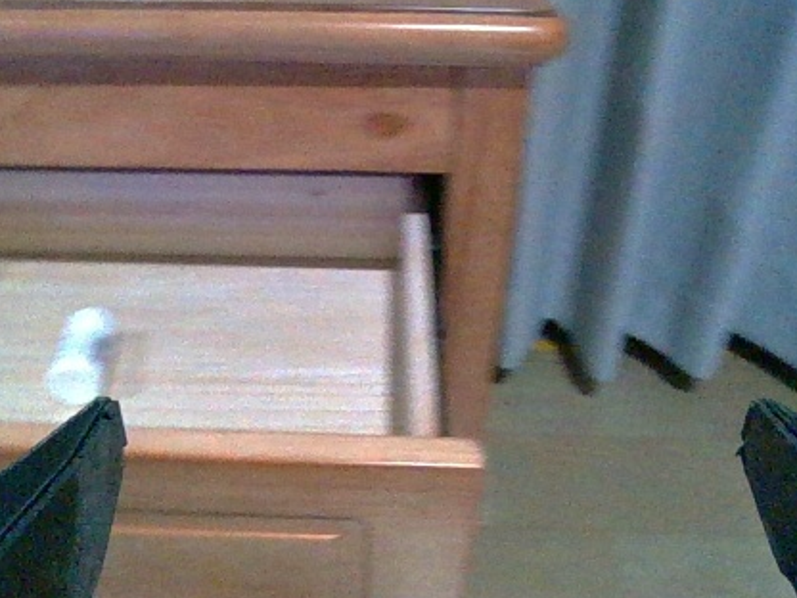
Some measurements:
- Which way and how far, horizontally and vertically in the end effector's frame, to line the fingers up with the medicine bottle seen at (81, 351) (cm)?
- 17.1 centimetres to the left; 19.4 centimetres down.
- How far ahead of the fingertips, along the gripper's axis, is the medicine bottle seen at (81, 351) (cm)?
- 27.1 centimetres.
